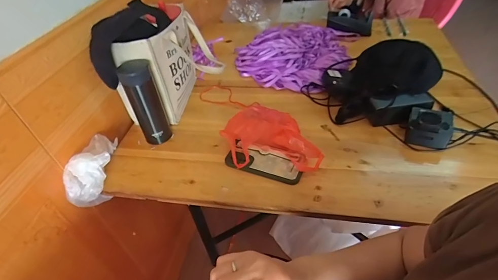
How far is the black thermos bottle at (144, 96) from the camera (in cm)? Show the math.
Opposite edges: (130, 60), (158, 144)
Physical span ~ 20.1 cm
Span in pixels = sqrt((158 - 130)**2 + (144 - 60)**2) = 89 px
Focal length ~ 290 px
Depth = focal length * physical span / span in pixels = 290 * 20.1 / 89 = 65.5 cm
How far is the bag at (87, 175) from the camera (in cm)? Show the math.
Opposite edges: (96, 134), (96, 205)
Physical span ~ 15.7 cm
Span in pixels = 205 - 134 = 71 px
Depth = focal length * physical span / span in pixels = 290 * 15.7 / 71 = 64.1 cm
